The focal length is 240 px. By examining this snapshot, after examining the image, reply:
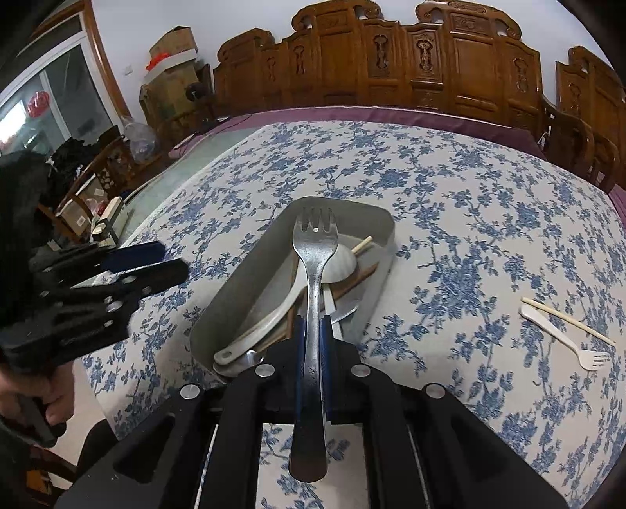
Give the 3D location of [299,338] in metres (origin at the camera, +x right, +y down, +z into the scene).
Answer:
(-0.005, 0.033, 0.105)

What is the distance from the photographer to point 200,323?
0.191 m

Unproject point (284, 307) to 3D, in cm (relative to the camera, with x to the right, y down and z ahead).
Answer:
(-2.6, 4.0, 22.2)

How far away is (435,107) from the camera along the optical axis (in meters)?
0.847

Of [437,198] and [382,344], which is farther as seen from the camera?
[437,198]

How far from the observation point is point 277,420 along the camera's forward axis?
0.224 feet

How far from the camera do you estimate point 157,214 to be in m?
0.466

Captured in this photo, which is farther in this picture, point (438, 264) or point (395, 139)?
point (395, 139)

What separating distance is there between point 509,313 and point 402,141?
402 millimetres

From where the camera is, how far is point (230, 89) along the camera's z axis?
135.9 centimetres

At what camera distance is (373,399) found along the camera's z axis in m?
0.065

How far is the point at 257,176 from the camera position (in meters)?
0.451

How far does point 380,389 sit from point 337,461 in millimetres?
135

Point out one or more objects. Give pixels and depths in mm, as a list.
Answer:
- counter (488, 219): 260 mm
- grey tray (218, 310): 209 mm

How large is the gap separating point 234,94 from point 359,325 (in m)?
1.840

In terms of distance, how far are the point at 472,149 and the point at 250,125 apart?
1188 mm

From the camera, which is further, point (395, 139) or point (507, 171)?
point (395, 139)

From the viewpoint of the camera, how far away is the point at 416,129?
1.564 ft
